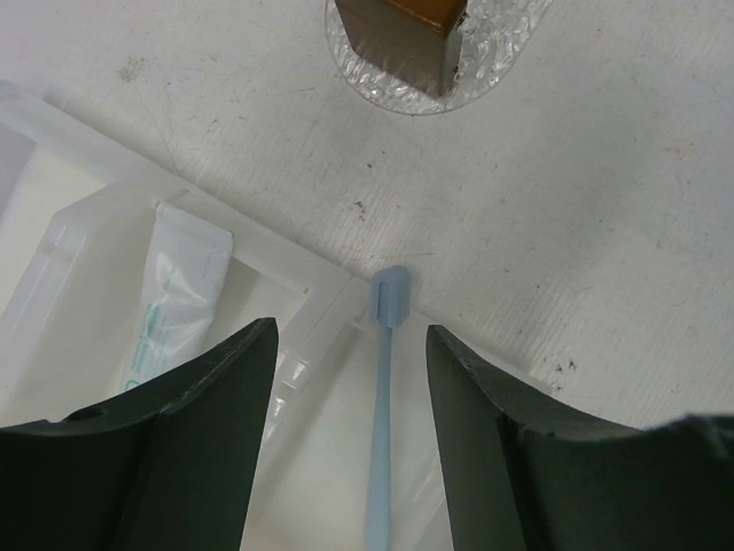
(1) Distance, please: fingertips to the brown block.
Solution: That's about 13.5 cm.
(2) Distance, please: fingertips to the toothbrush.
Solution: That's about 6.6 cm.
